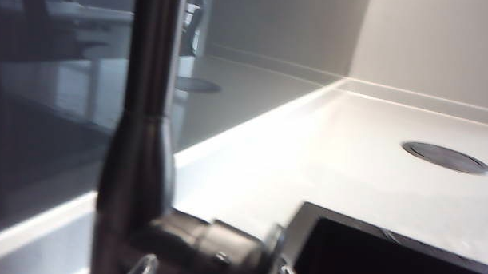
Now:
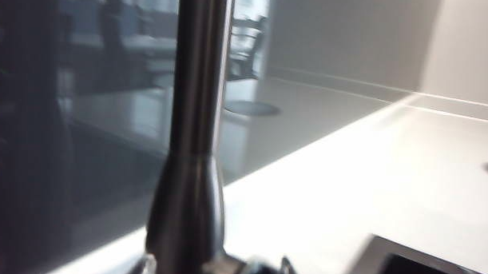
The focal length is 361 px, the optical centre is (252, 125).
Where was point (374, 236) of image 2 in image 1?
[304, 202]
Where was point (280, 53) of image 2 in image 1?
[222, 31]
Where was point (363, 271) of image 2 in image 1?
[295, 232]
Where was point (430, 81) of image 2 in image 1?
[359, 67]
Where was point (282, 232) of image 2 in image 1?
[222, 201]
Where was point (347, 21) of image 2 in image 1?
[284, 5]
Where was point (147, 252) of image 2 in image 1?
[97, 210]
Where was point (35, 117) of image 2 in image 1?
out of view
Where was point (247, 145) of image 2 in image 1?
[189, 120]
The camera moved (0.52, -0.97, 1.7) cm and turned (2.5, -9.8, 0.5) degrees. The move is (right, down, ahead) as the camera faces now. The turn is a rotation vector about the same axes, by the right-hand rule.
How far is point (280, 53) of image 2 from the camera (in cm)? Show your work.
Match in image 1: (222, 31)
Lens distortion: small
Corrected for the turn = (222, 31) rotated by (-2.5, 9.8, -0.5) degrees = (283, 48)
Disparity in y = 48 − 53 = -5 px, too small to triangulate
Depth ≈ 41.0 cm
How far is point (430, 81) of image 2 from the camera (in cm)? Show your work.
Match in image 1: (359, 67)
Lens distortion: small
Corrected for the turn = (359, 67) rotated by (-2.5, 9.8, -0.5) degrees = (429, 78)
Disparity in y = 78 − 81 = -3 px, too small to triangulate
Depth ≈ 118.0 cm
